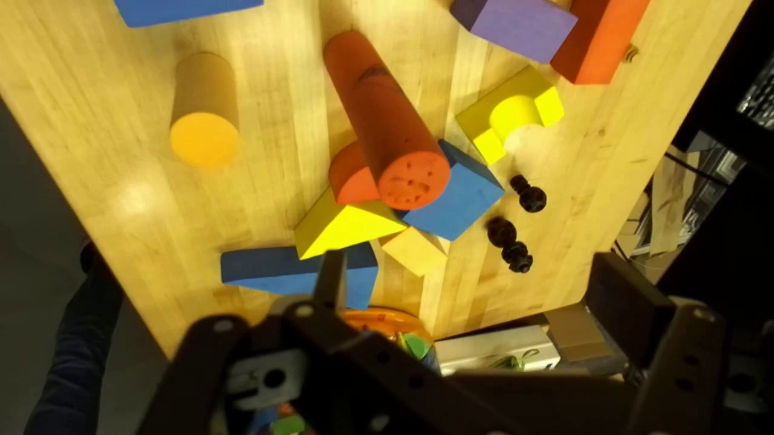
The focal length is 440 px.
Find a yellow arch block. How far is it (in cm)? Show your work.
Position in the image: (484, 108)
Endpoints: (470, 141), (554, 86)
Span in the image = √((554 − 470)² + (141 − 86)²) = 100 px
Real span ≈ 7.7 cm
Depth = focal length × real span ÷ span in the image = 440 × 7.7 ÷ 100 = 33.9 cm
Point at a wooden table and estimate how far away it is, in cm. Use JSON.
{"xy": [277, 120], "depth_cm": 34.1}
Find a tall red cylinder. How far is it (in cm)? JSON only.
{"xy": [387, 120], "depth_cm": 22.3}
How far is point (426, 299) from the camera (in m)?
0.580
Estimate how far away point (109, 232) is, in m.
0.366
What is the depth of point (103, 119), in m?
0.303
